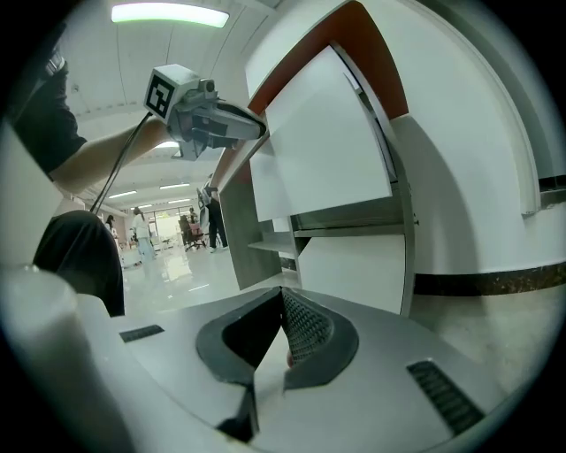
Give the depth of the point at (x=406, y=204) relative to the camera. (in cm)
12.5
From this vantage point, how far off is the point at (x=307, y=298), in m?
0.086
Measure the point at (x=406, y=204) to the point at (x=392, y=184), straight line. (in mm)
33
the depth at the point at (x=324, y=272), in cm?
24.4
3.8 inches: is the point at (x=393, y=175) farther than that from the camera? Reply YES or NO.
YES.
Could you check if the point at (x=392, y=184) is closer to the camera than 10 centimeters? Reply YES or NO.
NO.
